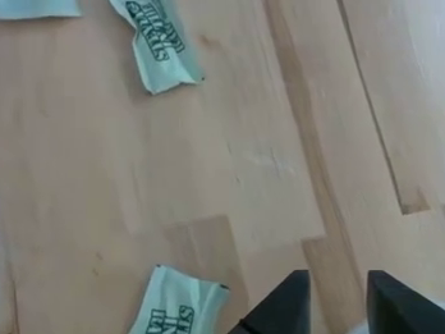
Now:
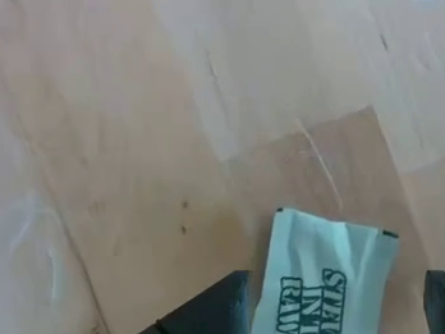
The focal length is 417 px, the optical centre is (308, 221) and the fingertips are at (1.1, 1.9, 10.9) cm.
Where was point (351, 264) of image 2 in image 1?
[198, 304]
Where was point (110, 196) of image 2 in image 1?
[48, 244]
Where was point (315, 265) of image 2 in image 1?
[175, 303]
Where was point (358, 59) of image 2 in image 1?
[223, 188]
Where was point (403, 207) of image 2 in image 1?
[236, 273]
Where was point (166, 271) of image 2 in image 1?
[75, 299]
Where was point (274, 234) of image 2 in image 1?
[151, 281]
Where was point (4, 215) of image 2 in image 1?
out of view
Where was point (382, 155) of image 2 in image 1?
[229, 242]
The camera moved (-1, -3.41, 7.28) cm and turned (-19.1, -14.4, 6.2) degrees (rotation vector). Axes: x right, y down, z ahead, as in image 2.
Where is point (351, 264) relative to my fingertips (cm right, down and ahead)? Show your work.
Match in image 1: (198, 304)
Lens distortion: small
Without the rotation = (198, 304) rotated by (19.1, 14.4, -6.2) degrees = (308, 168)
Disparity in y = 168 - 264 = -96 px
Pixels from centre = 168 - 221 = -53 px
Depth = (focal length × move down - pixels from centre × move ahead) / disparity = (417 × (-3.41) - (-53) × 7.28) / (-96) = (-1421.97 - (-385.84)) / (-96) = -1036.13 / (-96) = 10.8 cm
Right of the camera = (x - centre x) × depth / focal length = (351 - 308) × 10.8 / 417 = 1.1 cm
Down from the camera = (y - centre y) × depth / focal length = (264 - 221) × 10.8 / 417 = 1.1 cm
From the fingertips = (right, down, depth) - fingertips = (1.1, 1.1, 10.8) - (1.1, 1.9, 10.9) = (0.0, -0.8, -0.1) cm
Would closing now pinch that exact spot? yes
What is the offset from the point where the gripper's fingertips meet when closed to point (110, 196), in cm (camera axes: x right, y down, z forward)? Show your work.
Match in image 1: (48, 244)
Lens distortion: small
Without the rotation = (48, 244) rotated by (19.1, 14.4, -6.2) degrees = (168, 128)
Disparity in y = 128 - 196 = -68 px
Pixels from centre = 128 - 221 = -93 px
Depth = (focal length × move down - pixels from centre × move ahead) / disparity = (417 × (-3.41) - (-93) × 7.28) / (-68) = (-1421.97 - (-677.04)) / (-68) = -744.93 / (-68) = 11.0 cm
Right of the camera = (x - centre x) × depth / focal length = (110 - 308) × 11.0 / 417 = -5.2 cm
Down from the camera = (y - centre y) × depth / focal length = (196 - 221) × 11.0 / 417 = -0.7 cm
From the fingertips = (right, down, depth) - fingertips = (-5.2, -0.7, 11.0) - (1.1, 1.9, 10.9) = (-6.3, -2.6, 0.1) cm
Would closing now pinch that exact spot? no
